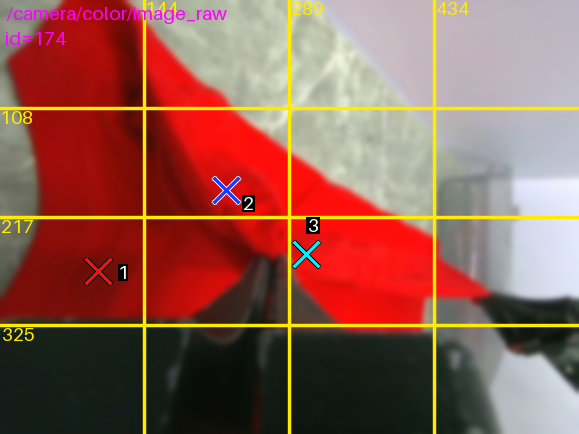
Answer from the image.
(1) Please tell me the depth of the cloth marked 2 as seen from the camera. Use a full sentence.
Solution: The distance from the camera to the cloth marked 2 is 7.0 inches.
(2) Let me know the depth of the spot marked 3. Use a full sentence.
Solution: The spot marked 3 has a depth from the camera of 11.4 inches.
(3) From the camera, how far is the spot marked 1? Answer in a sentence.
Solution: The distance from the camera to the spot marked 1 comes out to 7.2 inches.
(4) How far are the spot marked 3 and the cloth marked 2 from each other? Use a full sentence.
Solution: The vector from the spot marked 3 to the cloth marked 2 has a length of 5.0 inches.
